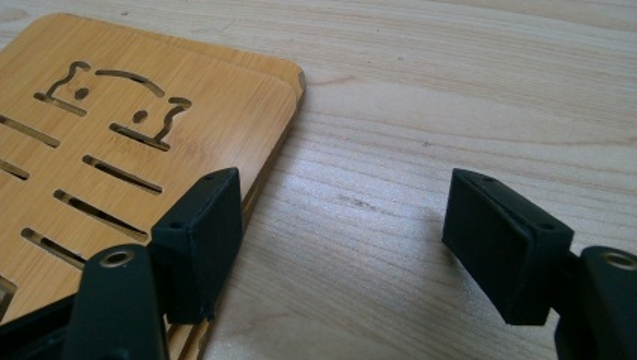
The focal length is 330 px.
I'd like the distance from the camera to the surface at <227, 51>. No need to be exact. Answer in a sentence.
The distance from the camera to the surface at <227, 51> is 141 millimeters.
How far away does the surface at <96, 59> sit from the point where this was shot? No need to be exact. Answer in a sentence.
The distance from the camera to the surface at <96, 59> is 145 millimeters.
From where this photo was taken, how far away is the surface at <260, 297>? No need to be exact. Answer in a sentence.
Looking through the camera, the surface at <260, 297> is about 104 millimeters away.
The surface at <325, 245> or the surface at <54, 57>, farther from camera? Answer in a sentence.
Of the surface at <325, 245> and the surface at <54, 57>, the more distant from the viewpoint is the surface at <54, 57>.
If you stretched a string from the surface at <260, 297> straight to the surface at <227, 51>, how long would it be? No need to be exact. Answer in a sentence.
The surface at <227, 51> lies at a distance from the surface at <260, 297> of about 102 millimeters.
How far is the surface at <63, 240> from where the picture was taken? No need to be exact. Answer in a sentence.
Relative to the camera, the surface at <63, 240> sits at a depth of 110 millimeters.
From the camera, how far is the surface at <57, 74>? No need to be exact. Answer in a sentence.
The range from the camera to the surface at <57, 74> is 143 millimeters.
